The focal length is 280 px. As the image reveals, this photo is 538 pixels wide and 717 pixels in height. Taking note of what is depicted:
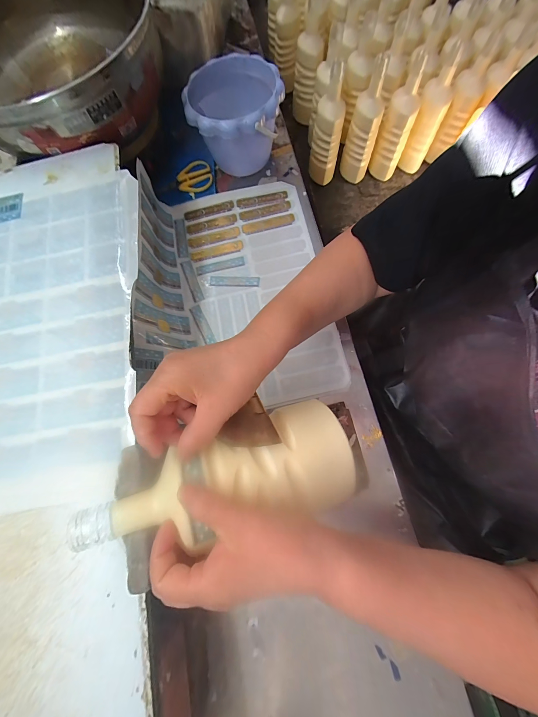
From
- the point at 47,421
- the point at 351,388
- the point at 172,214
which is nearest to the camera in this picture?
the point at 47,421

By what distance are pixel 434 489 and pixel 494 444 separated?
0.648ft

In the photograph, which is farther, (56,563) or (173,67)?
(173,67)

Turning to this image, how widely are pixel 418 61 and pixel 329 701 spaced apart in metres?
1.11

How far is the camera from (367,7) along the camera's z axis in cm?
85.5

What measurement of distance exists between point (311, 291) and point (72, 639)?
1.299 feet

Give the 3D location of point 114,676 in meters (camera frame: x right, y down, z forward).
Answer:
(-0.135, 0.277, 0.241)

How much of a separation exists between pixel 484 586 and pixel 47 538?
15.66 inches

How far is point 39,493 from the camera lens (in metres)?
0.28

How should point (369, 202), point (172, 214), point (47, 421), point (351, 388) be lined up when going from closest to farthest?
point (47, 421) < point (351, 388) < point (172, 214) < point (369, 202)

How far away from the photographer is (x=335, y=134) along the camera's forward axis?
2.266 ft

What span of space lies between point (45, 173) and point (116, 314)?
24.9cm

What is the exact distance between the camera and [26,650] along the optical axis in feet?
0.83

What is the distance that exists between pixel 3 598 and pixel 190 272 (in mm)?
451

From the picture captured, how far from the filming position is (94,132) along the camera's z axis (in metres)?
0.37

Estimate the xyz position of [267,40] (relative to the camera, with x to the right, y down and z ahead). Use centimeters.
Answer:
(-0.4, -102.2, 88.5)

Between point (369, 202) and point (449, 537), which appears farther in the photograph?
point (369, 202)

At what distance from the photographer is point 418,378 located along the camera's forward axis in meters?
0.29

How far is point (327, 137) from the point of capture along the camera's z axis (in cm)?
69.6

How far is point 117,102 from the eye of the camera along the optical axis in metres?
0.36

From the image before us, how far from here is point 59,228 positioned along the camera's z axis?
0.36m

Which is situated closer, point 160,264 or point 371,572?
point 371,572

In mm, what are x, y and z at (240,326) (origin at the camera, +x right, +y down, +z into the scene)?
(-46, -51, 443)
